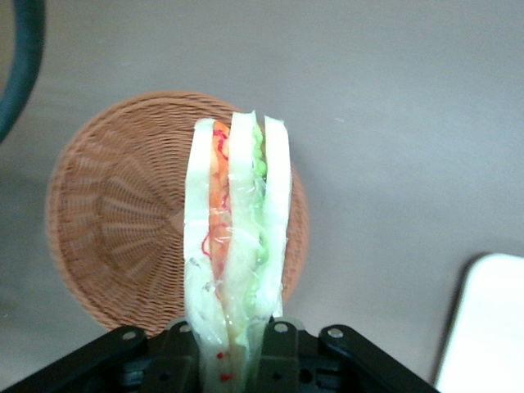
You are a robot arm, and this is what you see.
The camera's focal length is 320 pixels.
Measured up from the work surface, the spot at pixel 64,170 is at five centimetres.
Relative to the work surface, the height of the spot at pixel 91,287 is five centimetres.
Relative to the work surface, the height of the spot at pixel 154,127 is two centimetres.
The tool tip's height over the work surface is twenty-four centimetres.
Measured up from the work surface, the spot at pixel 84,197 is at three centimetres.
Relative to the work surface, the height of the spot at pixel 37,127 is zero centimetres.
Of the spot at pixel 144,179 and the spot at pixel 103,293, the spot at pixel 103,293 is higher.
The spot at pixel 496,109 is zero centimetres above the work surface.
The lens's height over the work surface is thirty-nine centimetres.
